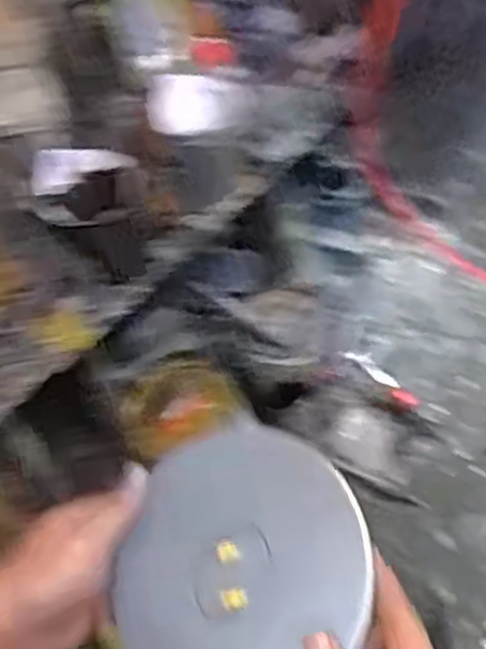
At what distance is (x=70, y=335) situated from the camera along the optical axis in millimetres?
1124

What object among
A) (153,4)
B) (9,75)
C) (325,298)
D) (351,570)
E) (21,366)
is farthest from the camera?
(325,298)

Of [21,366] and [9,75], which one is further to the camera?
[9,75]

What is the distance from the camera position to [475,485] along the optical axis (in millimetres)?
1474

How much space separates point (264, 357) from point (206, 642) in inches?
39.66

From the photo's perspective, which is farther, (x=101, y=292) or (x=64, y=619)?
(x=101, y=292)

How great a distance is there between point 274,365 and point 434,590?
503 millimetres

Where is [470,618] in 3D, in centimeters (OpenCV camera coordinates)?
(40.3, 52.2, 133.6)

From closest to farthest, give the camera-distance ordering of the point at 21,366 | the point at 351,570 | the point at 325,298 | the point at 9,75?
1. the point at 351,570
2. the point at 21,366
3. the point at 9,75
4. the point at 325,298

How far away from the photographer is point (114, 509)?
492 mm

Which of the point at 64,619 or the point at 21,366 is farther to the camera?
the point at 21,366

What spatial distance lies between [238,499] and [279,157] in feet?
2.880

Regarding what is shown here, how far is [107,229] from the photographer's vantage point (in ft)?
3.511

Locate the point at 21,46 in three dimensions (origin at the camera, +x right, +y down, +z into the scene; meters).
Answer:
(-0.358, -0.455, 1.331)

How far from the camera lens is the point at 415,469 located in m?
1.517

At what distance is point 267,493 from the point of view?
0.476 m

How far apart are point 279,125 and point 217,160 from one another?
0.445 feet

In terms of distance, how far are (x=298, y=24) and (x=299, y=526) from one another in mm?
1476

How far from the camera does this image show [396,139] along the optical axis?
1800 millimetres

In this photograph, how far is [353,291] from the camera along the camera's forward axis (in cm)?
170.6

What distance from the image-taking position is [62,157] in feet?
3.517

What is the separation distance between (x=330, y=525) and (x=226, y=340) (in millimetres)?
1036

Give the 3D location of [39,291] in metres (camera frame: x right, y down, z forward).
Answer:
(-0.290, -0.046, 1.159)
